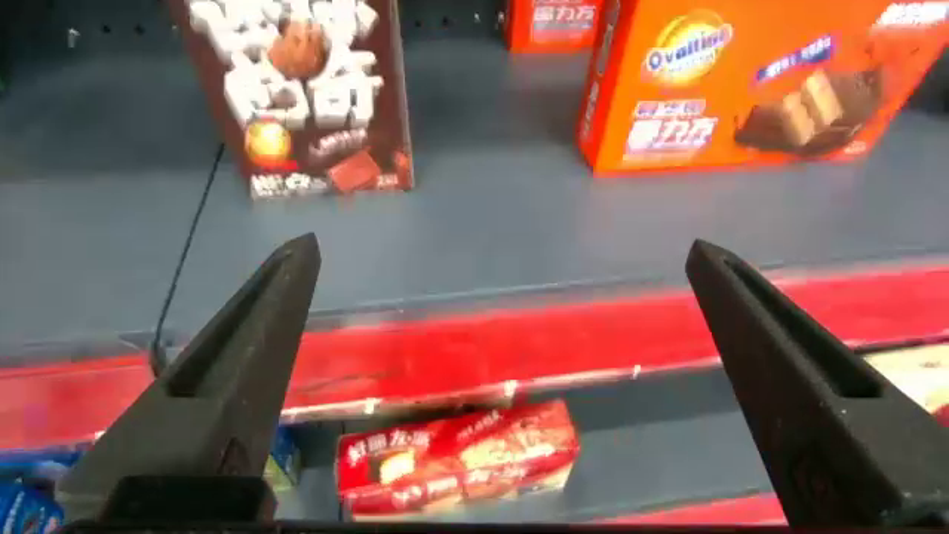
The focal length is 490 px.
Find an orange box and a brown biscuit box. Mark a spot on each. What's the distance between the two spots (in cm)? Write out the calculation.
Orange box: pixel (742, 82), depth ≈ 25.1 cm
Brown biscuit box: pixel (297, 89), depth ≈ 24.2 cm
Difference across the image ≈ 22.6 cm
Depth difference = 25.1 − 24.2 = 0.9 cm
Distance = √(difference across the image² + depth difference²) = √(22.6² + 0.9²) = 22.6 cm
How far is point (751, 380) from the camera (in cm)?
9.5
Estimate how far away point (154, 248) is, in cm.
24.9
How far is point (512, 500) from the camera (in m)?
0.54
